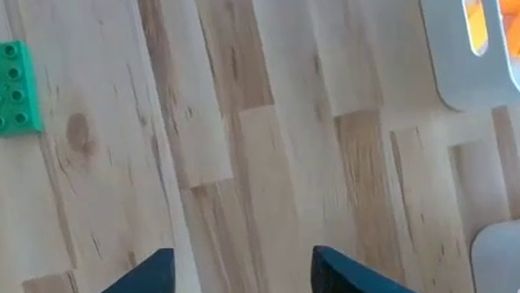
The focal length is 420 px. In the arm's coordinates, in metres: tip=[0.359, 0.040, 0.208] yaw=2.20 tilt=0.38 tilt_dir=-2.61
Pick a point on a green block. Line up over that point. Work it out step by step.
Green block: at (5, 63)
Going straight down, the gripper lands at: (211, 220)
Offset right in the picture ≈ -0.148 m
Offset up in the picture ≈ 0.113 m
Picture right, in the arm's axes = (cos(yaw), sin(yaw)) = (cos(2.20), sin(2.20)) = (-0.589, 0.808)
Picture up, in the arm's axes = (-sin(yaw), cos(yaw)) = (-0.808, -0.589)
Move = offset right × picture right + offset up × picture up = -0.148 × (-0.589, 0.808) + 0.113 × (-0.808, -0.589) = (-0.004, -0.186) m
Goal = tip + move = (0.359, 0.040) + (-0.004, -0.186) = (0.355, -0.146) m
Length of the move = √((-0.004)² + (-0.186)²) = 0.186 m
Lined up to begin with (within 0.02 m)? 0.186 ≥ 0.02, so no
